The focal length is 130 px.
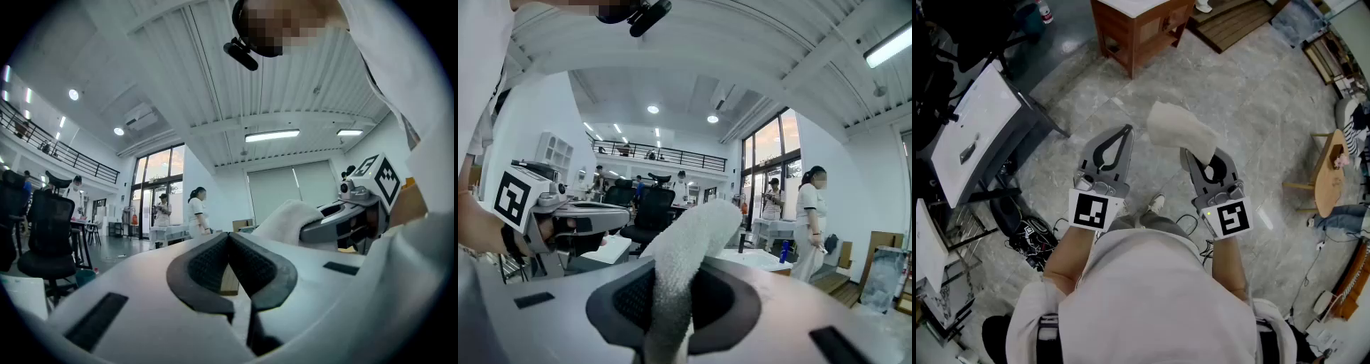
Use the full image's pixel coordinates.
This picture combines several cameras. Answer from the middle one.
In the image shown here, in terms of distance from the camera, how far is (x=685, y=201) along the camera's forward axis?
9.973 ft

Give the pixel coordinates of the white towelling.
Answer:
(684, 269)

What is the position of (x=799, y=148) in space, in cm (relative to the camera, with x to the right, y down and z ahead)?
(357.4, -107.4, 346.8)

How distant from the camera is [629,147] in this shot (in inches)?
290.71

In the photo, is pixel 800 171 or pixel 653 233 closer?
pixel 653 233

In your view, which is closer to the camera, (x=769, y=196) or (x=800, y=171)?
(x=769, y=196)

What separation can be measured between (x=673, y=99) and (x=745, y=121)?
12.047ft

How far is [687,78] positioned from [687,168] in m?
4.338

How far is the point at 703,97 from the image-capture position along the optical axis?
588.0cm

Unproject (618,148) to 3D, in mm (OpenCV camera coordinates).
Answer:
(-3885, -2018, 7254)

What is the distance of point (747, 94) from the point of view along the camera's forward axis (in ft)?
16.035

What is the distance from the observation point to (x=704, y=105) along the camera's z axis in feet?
21.024

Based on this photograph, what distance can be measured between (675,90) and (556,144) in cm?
539.2

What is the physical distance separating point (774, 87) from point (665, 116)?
22.168 feet

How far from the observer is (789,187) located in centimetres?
369.8

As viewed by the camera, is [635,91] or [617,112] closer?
[635,91]

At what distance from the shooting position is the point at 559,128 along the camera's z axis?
8.136 ft

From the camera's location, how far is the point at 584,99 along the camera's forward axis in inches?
232.02
